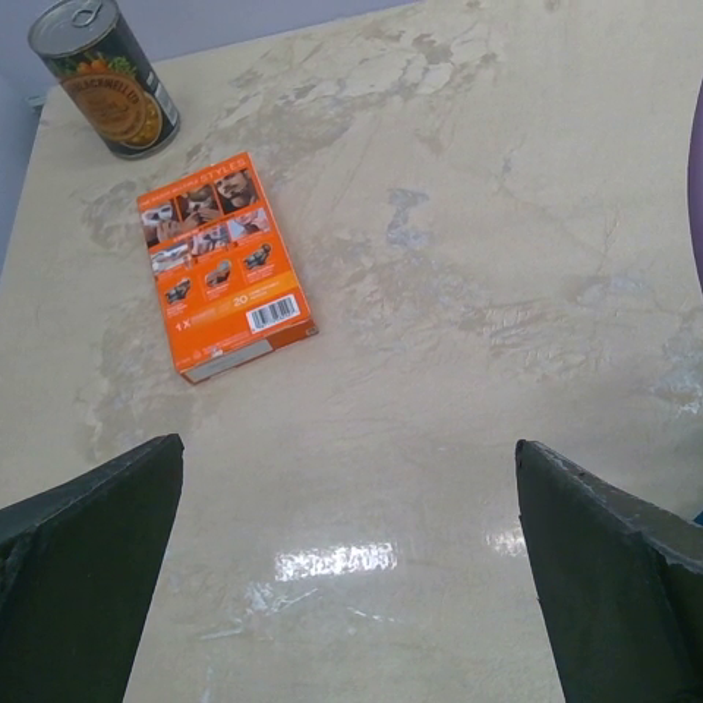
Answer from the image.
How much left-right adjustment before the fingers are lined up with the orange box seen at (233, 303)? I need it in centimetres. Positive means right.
-9.1
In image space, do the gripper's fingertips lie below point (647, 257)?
Yes
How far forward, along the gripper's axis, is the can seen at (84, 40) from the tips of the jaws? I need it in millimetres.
386
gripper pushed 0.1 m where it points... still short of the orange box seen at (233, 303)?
Yes
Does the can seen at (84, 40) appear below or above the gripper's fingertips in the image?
Above
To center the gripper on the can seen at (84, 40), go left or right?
left
